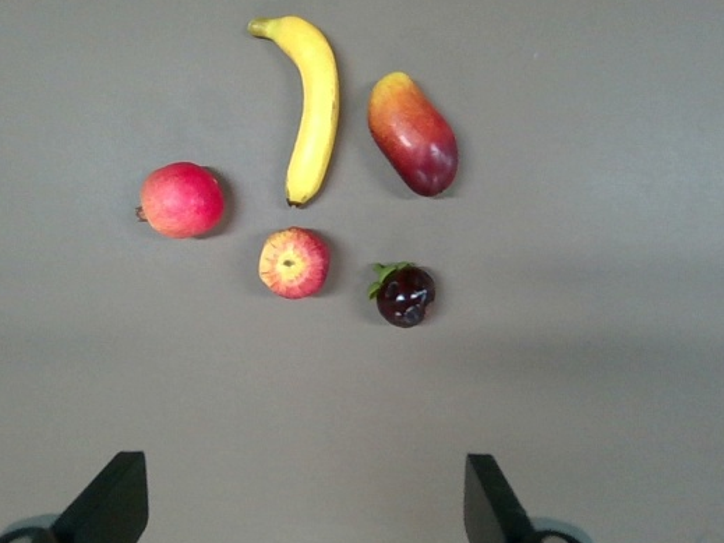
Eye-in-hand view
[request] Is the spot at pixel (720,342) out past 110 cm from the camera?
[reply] No
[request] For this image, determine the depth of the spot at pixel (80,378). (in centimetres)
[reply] 60.1
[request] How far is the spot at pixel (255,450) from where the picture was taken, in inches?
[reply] 23.5
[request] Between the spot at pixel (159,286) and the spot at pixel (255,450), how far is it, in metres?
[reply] 0.211
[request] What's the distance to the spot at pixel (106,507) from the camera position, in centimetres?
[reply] 12.1
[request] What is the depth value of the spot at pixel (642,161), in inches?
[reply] 21.3
